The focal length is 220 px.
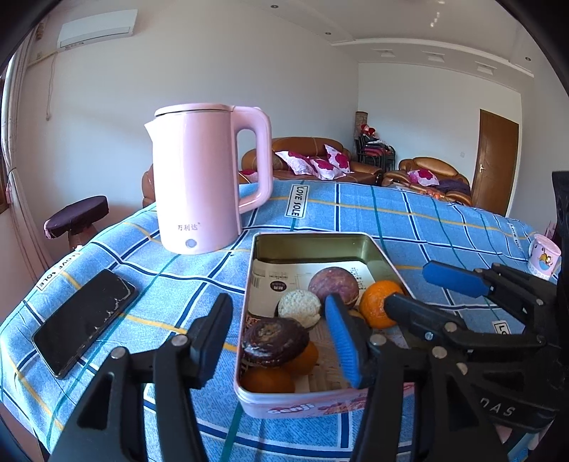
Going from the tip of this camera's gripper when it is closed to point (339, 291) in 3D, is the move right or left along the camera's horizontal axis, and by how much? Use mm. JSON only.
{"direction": "right", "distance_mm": 53}

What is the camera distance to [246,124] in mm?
281

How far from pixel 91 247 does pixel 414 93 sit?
15.649 feet

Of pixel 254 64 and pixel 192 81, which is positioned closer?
pixel 192 81

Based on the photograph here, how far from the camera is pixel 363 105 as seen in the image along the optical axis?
3616mm

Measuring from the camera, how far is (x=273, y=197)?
0.426 meters

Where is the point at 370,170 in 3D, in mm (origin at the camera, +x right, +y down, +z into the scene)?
(1471, -1166, 3112)

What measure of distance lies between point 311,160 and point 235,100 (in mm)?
1174

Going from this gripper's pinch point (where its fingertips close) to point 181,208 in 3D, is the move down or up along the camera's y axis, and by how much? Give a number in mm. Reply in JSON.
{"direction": "up", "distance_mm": 83}

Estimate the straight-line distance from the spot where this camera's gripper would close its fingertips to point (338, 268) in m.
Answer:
0.089

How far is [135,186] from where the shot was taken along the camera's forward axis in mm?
1711

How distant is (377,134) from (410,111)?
2.975 feet

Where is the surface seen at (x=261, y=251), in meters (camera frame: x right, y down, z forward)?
(-0.022, 0.011, 0.278)

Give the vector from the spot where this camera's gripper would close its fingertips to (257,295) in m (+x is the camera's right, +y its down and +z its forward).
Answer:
(-0.022, 0.021, 0.095)

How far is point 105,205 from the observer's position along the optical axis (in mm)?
1219

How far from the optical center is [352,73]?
10.529 feet

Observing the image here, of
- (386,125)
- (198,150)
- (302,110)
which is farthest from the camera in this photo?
(386,125)

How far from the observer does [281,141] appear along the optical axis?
8.273ft

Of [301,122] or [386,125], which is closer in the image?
[301,122]

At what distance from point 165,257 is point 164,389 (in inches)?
10.69

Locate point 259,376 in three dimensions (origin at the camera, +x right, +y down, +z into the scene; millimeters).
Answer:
(-12, 81, 115)

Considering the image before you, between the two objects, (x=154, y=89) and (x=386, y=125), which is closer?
(x=154, y=89)

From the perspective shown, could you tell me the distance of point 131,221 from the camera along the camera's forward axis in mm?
331

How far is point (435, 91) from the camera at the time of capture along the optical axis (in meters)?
2.458

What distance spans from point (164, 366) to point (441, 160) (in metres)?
4.438

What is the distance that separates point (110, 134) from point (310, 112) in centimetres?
276.0

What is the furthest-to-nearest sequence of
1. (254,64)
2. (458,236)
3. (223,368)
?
(254,64)
(458,236)
(223,368)
